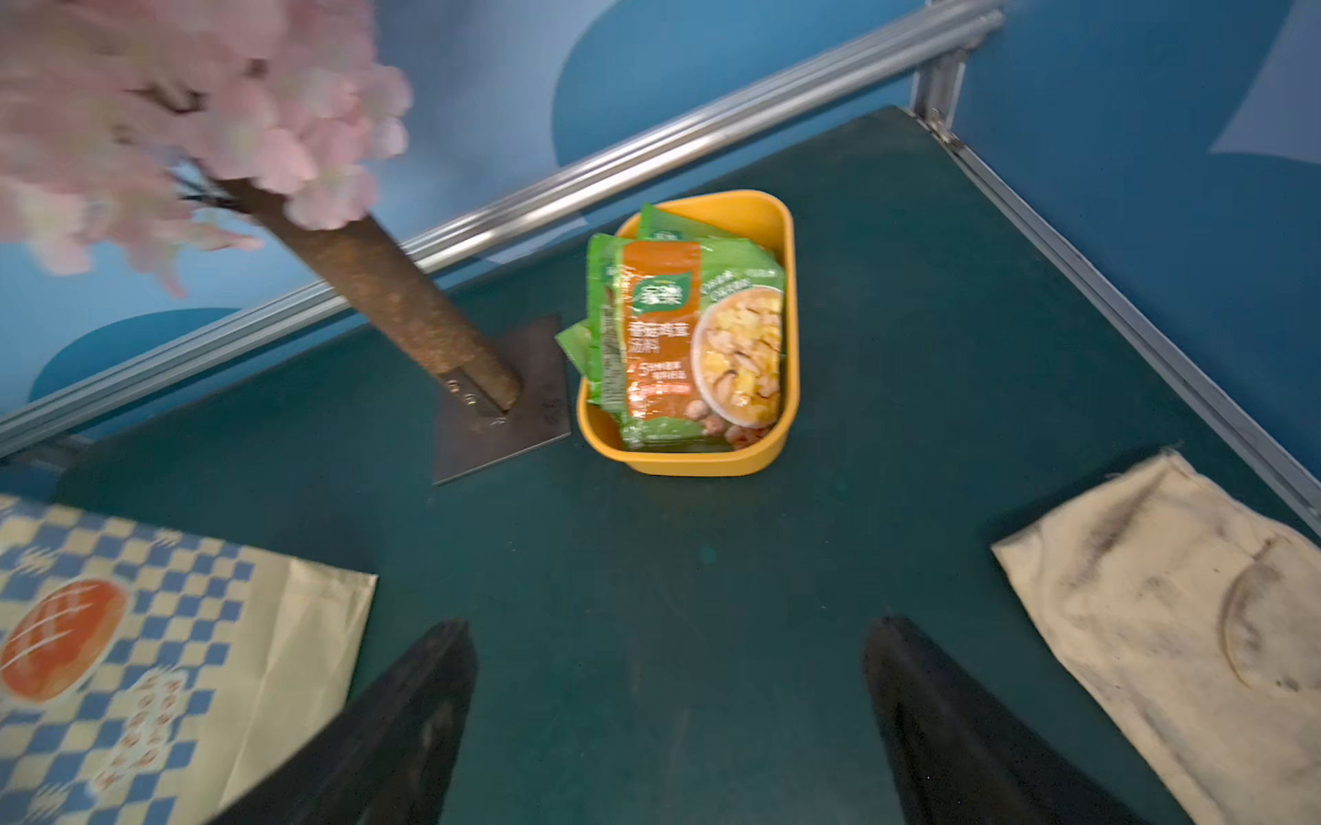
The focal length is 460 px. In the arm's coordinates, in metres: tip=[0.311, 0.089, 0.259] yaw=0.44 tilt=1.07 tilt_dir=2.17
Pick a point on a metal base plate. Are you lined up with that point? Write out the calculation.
Metal base plate: pixel (475, 442)
Going straight down, the gripper lands at: (770, 696)
Gap right in the image ≈ -0.260 m
Gap up in the image ≈ 0.196 m
Image right, in the arm's axes = (cos(yaw), sin(yaw)) = (cos(0.44), sin(0.44)) = (0.905, 0.426)
Image up, in the arm's axes = (-sin(yaw), cos(yaw)) = (-0.426, 0.905)
Move = gap right × image right + gap up × image up = -0.260 × (0.905, 0.426) + 0.196 × (-0.426, 0.905) = (-0.319, 0.067) m
Goal = tip + move = (0.311, 0.089) + (-0.319, 0.067) = (-0.008, 0.156) m
Distance to move = √((-0.319)² + 0.067²) = 0.326 m
Lined up (within 0.02 m)? 0.326 ≥ 0.02, so no
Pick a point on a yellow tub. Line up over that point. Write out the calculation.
Yellow tub: pixel (750, 213)
Going straight down, the gripper lands at: (770, 696)
Gap right in the image ≈ 0.029 m, ignoring height (the point only appears left of the landing spot because of the viewpoint)
Gap up in the image ≈ 0.346 m
Image right, in the arm's axes = (cos(yaw), sin(yaw)) = (cos(0.44), sin(0.44)) = (0.905, 0.426)
Image up, in the arm's axes = (-sin(yaw), cos(yaw)) = (-0.426, 0.905)
Move = gap right × image right + gap up × image up = 0.029 × (0.905, 0.426) + 0.346 × (-0.426, 0.905) = (-0.121, 0.325) m
Goal = tip + move = (0.311, 0.089) + (-0.121, 0.325) = (0.190, 0.414) m
Distance to move = √((-0.121)² + 0.325²) = 0.347 m
Lined up before the move (within 0.02 m)? 0.347 ≥ 0.02, so no
